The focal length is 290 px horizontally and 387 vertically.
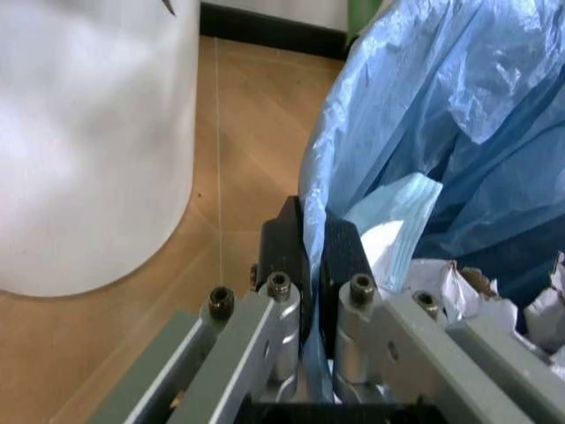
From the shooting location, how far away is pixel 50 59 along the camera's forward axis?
0.21 m

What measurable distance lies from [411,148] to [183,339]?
187mm

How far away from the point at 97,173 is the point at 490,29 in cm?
34.4

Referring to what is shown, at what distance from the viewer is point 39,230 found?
30.8cm

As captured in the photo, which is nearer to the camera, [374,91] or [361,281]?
[361,281]

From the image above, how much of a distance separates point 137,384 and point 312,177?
7.5cm

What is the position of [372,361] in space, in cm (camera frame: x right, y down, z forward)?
(2.7, 3.3, 8.5)

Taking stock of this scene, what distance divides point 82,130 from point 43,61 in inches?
2.28

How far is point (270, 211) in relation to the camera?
0.55 metres

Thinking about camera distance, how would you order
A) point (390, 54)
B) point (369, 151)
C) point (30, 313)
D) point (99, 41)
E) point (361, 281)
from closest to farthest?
point (361, 281)
point (390, 54)
point (369, 151)
point (99, 41)
point (30, 313)

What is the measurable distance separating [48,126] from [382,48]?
0.27 metres

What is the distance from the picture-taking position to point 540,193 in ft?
0.64

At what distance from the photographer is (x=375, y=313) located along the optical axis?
81mm

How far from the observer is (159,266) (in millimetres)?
454

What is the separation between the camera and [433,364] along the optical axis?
63 millimetres

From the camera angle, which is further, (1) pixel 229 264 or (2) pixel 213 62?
(2) pixel 213 62

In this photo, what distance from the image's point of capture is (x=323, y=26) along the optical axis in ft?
2.55

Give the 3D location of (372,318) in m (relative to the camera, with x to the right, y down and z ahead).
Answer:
(0.026, 0.022, 0.082)

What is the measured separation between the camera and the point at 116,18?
0.737ft

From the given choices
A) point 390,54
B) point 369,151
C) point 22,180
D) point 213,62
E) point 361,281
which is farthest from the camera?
point 213,62

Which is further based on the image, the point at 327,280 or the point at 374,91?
the point at 374,91

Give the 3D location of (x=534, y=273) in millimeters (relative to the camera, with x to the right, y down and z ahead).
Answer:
(187, 33, 212)

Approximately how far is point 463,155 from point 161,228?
1.303 ft
